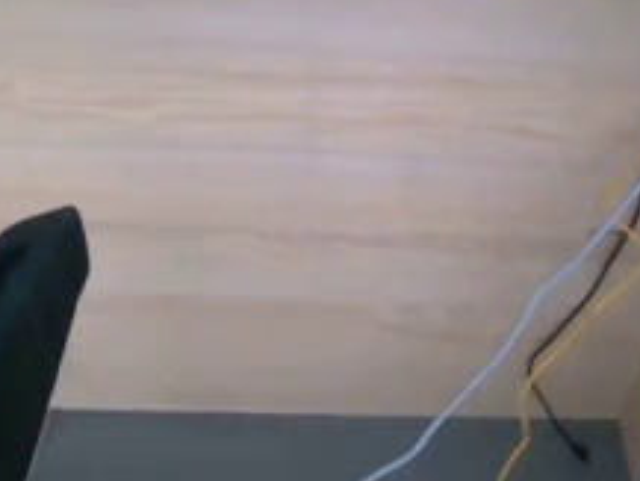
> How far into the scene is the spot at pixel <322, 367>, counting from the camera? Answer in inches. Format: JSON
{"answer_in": 47.9}
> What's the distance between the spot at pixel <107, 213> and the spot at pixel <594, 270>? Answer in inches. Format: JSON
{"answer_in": 20.4}
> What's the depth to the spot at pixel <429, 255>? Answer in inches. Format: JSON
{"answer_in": 42.5}
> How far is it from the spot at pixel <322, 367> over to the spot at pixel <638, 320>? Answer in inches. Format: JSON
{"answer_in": 14.7}
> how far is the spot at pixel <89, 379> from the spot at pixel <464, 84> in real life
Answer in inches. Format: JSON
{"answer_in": 24.0}
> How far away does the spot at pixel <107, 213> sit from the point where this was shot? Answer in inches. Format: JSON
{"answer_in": 42.0}
